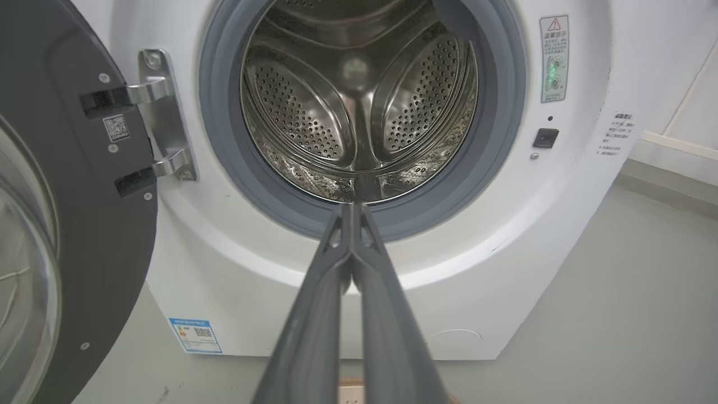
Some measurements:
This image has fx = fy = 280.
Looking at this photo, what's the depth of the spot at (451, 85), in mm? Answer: 647 mm
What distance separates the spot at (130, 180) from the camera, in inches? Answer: 10.1 in
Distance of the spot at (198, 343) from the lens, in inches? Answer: 19.4 in
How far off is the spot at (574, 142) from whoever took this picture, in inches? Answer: 11.7 in
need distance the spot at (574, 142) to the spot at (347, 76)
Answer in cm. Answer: 46.5 cm
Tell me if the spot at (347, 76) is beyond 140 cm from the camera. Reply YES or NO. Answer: NO
